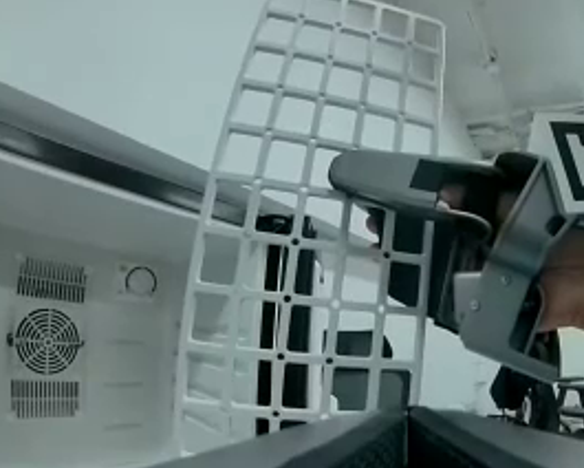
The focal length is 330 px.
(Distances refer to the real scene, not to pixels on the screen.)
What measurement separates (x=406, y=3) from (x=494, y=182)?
2.309 meters

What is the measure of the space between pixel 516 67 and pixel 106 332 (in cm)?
306.5

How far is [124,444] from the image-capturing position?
1.430ft

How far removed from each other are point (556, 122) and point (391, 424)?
0.599 ft

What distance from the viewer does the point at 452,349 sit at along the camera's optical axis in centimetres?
245.0

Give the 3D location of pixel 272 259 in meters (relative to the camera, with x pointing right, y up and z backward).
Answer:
(-0.023, -0.029, -0.397)

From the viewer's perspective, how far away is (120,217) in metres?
0.340

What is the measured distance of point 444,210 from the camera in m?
0.174

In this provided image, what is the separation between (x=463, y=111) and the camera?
8.685ft

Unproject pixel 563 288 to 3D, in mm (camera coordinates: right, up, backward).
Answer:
(154, -32, -149)

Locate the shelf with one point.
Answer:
[311,206]

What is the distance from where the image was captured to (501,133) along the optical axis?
9.148 ft

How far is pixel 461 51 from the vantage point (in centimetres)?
207.9

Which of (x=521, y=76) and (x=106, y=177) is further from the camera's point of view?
(x=521, y=76)

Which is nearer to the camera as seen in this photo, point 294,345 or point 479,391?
point 294,345

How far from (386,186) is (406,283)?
0.218 ft

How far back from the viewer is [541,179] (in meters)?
0.141

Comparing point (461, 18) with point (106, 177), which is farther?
point (461, 18)
